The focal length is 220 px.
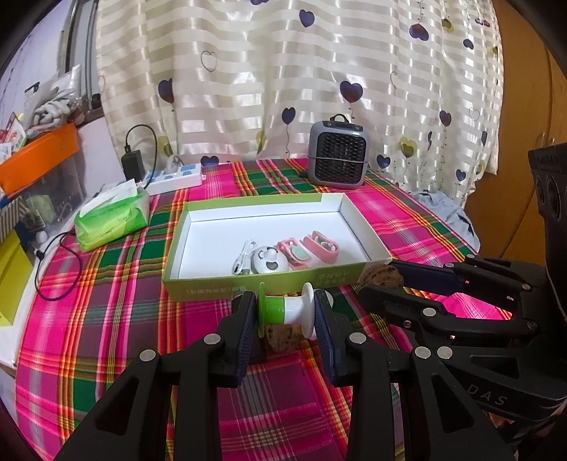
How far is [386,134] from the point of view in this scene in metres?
0.527

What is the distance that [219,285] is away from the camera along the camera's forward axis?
0.194 meters

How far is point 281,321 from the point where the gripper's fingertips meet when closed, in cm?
1.8

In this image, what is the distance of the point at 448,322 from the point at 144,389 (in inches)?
4.82

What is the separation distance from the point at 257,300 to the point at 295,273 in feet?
0.285

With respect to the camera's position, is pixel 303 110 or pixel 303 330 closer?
pixel 303 330

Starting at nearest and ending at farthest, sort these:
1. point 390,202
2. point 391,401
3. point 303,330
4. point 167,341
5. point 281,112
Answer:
point 391,401 < point 303,330 < point 167,341 < point 390,202 < point 281,112

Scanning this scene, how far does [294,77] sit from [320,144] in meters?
0.199

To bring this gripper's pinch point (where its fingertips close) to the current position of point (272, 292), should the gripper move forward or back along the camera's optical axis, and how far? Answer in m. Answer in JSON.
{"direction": "forward", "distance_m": 0.084}

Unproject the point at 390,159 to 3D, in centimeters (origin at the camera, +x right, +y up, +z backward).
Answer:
(33.2, 25.1, -58.6)

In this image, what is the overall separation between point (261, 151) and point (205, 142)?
5.71 inches

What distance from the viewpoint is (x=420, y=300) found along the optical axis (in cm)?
9.4

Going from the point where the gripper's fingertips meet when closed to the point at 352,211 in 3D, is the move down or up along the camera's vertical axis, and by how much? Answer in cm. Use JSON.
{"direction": "up", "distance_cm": 7.7}

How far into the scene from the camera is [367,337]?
77 millimetres

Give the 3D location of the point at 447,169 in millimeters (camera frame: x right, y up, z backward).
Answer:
(674, 293, -674)

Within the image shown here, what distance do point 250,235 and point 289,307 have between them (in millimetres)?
187

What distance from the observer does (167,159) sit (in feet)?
1.346

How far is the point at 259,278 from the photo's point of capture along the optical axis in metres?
0.197

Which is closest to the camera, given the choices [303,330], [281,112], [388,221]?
[303,330]

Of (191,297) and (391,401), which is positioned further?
(191,297)

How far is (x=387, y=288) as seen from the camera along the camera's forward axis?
114mm

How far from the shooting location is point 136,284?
214mm

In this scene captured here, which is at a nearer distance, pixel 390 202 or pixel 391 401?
pixel 391 401

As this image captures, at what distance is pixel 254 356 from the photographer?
0.151m

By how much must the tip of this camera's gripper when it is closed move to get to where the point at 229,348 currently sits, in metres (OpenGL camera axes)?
(-0.020, -0.006, 0.056)

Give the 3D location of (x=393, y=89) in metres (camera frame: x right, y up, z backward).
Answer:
(0.295, 0.404, -0.426)

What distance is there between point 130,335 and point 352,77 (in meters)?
0.674
